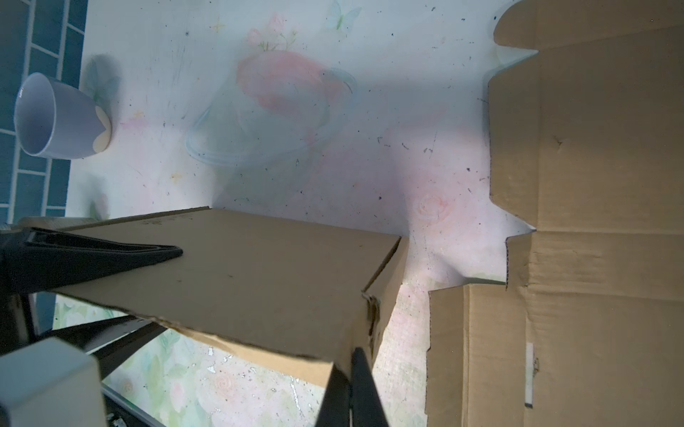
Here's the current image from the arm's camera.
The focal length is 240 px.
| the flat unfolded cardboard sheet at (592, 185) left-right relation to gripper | Right. |
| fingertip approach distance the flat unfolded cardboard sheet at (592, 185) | 145 millimeters. |
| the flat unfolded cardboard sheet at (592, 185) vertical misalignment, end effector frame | Up: 19 millimeters. |
